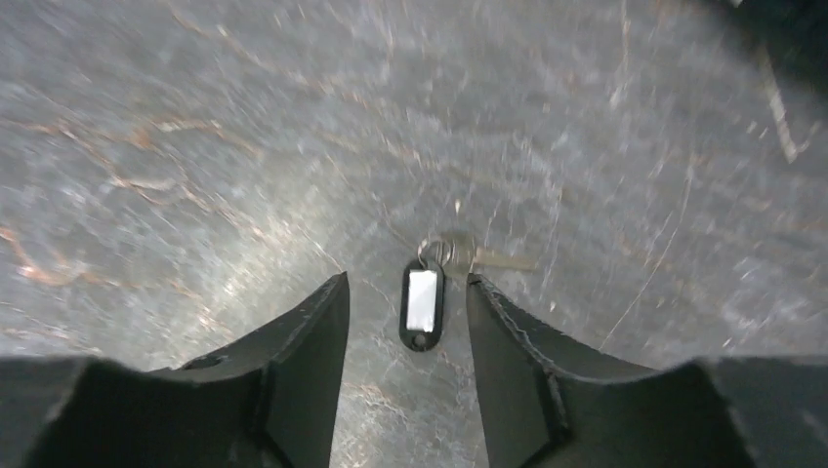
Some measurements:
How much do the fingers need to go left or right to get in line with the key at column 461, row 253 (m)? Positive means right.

0.028

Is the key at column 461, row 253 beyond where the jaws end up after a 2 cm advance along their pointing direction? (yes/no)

yes

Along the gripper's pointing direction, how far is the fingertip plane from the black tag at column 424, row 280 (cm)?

3.9

